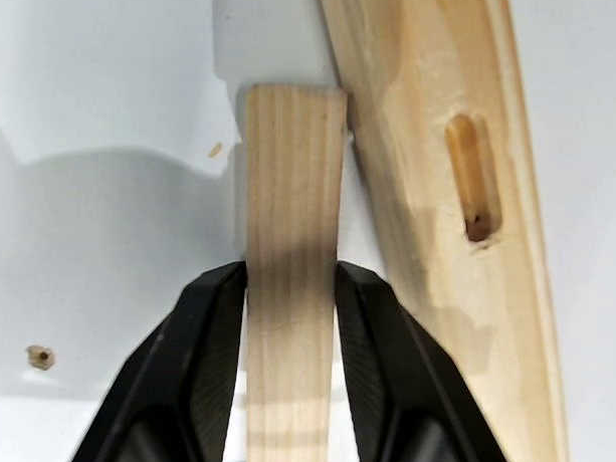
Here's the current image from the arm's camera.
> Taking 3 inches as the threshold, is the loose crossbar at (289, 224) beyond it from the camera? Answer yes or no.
Yes
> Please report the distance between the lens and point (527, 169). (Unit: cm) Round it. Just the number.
9
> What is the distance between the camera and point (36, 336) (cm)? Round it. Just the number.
9
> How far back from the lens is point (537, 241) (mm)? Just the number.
89
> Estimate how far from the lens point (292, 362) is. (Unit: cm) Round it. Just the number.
10
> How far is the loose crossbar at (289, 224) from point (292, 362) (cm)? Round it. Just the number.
4
